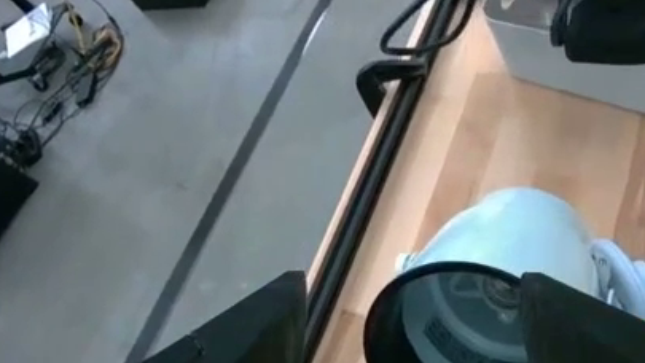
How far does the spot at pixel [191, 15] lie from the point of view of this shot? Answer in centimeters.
262.7 centimeters
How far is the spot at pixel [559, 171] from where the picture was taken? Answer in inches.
16.9 inches
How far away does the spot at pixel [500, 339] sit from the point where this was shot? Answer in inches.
12.7 inches
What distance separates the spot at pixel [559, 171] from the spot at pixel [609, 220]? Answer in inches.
2.4 inches
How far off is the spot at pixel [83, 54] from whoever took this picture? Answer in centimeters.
278.9 centimeters
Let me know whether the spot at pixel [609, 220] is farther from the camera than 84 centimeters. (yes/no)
no
